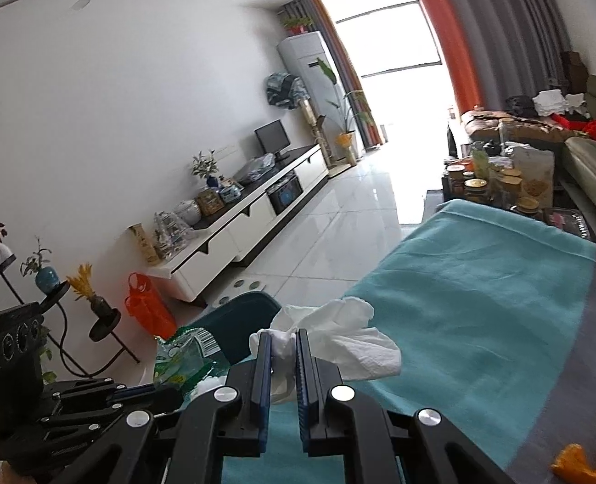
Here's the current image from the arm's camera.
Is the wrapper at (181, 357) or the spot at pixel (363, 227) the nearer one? The wrapper at (181, 357)
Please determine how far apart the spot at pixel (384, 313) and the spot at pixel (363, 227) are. 1.72m
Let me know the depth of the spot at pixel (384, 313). 0.24m
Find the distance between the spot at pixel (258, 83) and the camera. 2.67m
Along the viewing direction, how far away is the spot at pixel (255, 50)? 2.65m
